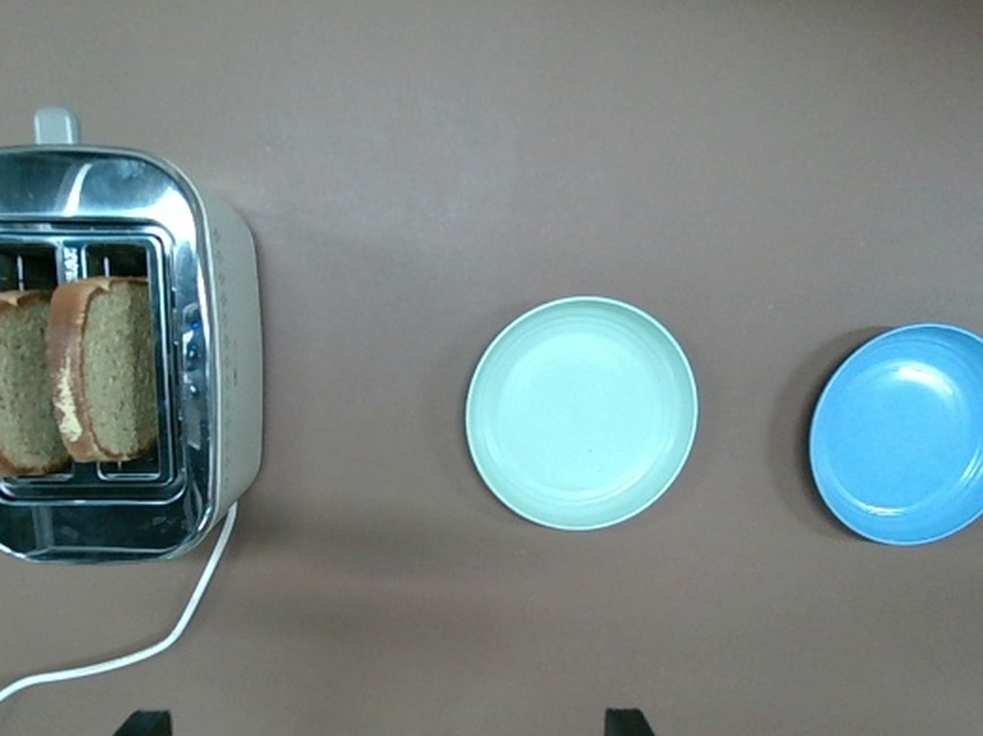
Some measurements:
Planning a pinch grasp: is the mint-green plate at [582, 414] narrower than the 40 centimetres finger gap?
=> Yes
Depth of the mint-green plate at [582, 414] from the viewer?
=> Somewhere near 63.6 centimetres.
Which has the larger depth value, the toaster or the blue plate at [917, 434]?
=> Looks like the blue plate.
I'd like to know the distance between the toaster at [225, 346] and the blue plate at [917, 434].
=> roughly 60.2 centimetres
